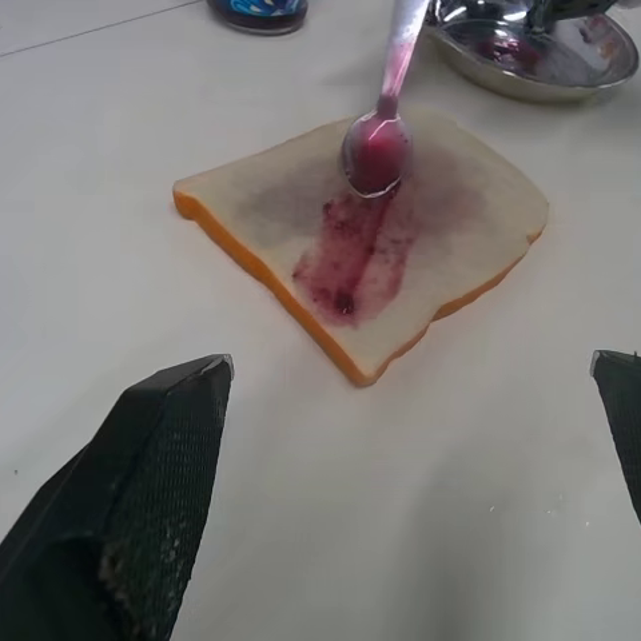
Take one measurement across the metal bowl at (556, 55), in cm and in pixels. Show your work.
Physical span ≈ 12.5 cm
Endpoints: (431, 37), (636, 68)
Apparent span = √((636 - 431)² + (68 - 37)²) = 207 px
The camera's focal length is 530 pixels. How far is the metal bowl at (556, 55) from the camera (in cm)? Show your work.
Depth = focal length · physical span / apparent span = 530 · 12.5 / 207 = 32.0 cm
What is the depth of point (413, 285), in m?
0.190
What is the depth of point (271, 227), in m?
0.192
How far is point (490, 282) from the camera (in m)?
0.201
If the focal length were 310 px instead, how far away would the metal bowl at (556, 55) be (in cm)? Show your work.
Depth = focal length · physical span / apparent span = 310 · 12.5 / 207 = 18.7 cm
